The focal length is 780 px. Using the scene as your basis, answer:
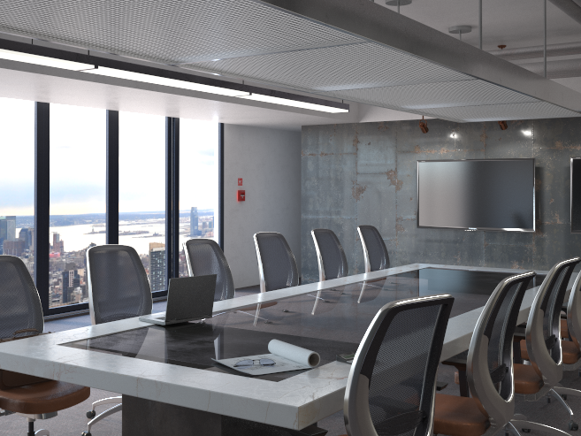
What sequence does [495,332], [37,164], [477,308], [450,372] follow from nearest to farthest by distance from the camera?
1. [495,332]
2. [477,308]
3. [450,372]
4. [37,164]

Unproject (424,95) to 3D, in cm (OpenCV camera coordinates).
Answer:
(109, -100, 637)

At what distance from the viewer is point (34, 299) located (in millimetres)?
4584

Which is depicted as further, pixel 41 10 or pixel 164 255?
pixel 164 255

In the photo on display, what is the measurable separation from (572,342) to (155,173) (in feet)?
21.5

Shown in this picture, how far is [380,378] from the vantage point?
9.90 ft

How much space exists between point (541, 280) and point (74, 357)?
15.2ft

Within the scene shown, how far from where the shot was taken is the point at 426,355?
318 centimetres

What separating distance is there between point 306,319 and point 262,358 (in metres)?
1.16

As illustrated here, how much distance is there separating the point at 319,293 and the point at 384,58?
7.15ft

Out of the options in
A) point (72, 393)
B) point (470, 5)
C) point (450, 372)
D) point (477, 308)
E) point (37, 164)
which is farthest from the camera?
point (37, 164)

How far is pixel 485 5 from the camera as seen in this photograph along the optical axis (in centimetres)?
769

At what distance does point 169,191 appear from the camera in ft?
36.1

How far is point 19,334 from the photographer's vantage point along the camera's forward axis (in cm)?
447

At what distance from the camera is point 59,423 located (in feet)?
17.1

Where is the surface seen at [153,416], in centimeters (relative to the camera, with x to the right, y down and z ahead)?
(-66, 96, 381)

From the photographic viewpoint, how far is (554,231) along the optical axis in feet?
33.5

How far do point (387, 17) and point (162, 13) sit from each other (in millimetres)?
1268

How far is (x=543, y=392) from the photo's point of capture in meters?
4.63

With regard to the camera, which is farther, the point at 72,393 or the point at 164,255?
the point at 164,255

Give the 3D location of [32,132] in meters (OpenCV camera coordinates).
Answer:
(-3.00, -1.00, 8.96)

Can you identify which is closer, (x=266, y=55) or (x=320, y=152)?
(x=266, y=55)

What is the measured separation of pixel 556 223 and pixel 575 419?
514 cm
